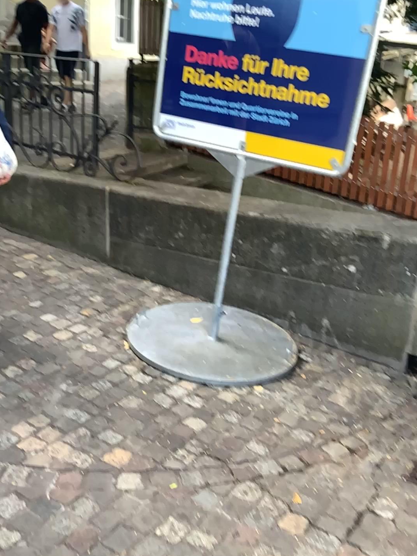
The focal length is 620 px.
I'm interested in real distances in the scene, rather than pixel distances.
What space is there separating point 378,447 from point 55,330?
1.72 m

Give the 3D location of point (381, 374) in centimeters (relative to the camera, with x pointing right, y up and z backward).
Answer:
(92, -52, -335)

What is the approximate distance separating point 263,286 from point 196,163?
3.96ft

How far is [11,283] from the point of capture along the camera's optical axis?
3.80 meters

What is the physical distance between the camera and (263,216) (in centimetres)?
370

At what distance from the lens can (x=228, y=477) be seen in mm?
2344

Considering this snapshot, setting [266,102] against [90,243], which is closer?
[266,102]

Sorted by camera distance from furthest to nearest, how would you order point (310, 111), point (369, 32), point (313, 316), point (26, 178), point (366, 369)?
point (26, 178), point (313, 316), point (366, 369), point (310, 111), point (369, 32)

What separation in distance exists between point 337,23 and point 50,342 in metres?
2.03

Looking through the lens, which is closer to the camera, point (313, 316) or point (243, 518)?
point (243, 518)

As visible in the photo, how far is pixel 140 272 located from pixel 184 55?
1548mm

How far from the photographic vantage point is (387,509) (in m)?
2.24

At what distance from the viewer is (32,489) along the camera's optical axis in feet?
7.07

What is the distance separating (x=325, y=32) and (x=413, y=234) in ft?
3.76

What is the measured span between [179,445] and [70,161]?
106 inches

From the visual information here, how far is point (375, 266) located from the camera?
3419 millimetres

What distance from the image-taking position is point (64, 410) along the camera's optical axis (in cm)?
264

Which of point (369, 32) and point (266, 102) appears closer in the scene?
point (369, 32)

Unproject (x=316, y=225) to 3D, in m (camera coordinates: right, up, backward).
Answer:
(0.61, 0.30, -3.54)

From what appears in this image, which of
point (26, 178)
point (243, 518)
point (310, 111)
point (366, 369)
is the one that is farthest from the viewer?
point (26, 178)

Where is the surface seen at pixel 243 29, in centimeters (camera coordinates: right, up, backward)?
(16, 116, -295)

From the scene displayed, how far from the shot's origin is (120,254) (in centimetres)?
428

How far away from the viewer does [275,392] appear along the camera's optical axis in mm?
3016
